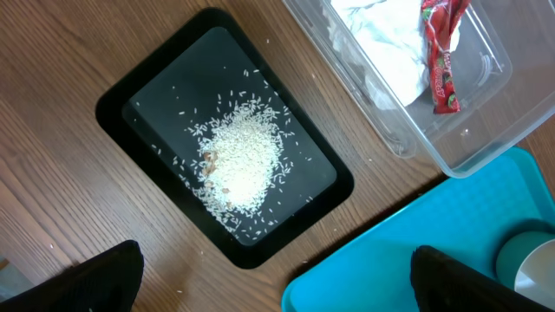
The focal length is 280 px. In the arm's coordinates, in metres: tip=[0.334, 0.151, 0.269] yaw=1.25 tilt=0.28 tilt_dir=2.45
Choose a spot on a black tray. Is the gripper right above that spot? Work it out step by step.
Black tray: at (114, 103)
Going straight down, the gripper lands at: (254, 142)
Offset right in the picture ≈ -0.171 m
Offset up in the picture ≈ 0.048 m
Picture right, in the arm's axes = (cos(yaw), sin(yaw)) = (cos(1.25), sin(1.25)) = (0.315, 0.949)
Picture up, in the arm's axes = (-sin(yaw), cos(yaw)) = (-0.949, 0.315)
Move = offset right * picture right + offset up * picture up = -0.171 * (0.315, 0.949) + 0.048 * (-0.949, 0.315) = (-0.099, -0.147) m
Goal = tip + move = (0.334, 0.151) + (-0.099, -0.147) = (0.235, 0.004) m
Distance to move = sqrt((-0.099)^2 + (-0.147)^2) = 0.177 m
Lined up (within 0.02 m)? 0.177 >= 0.02, so no
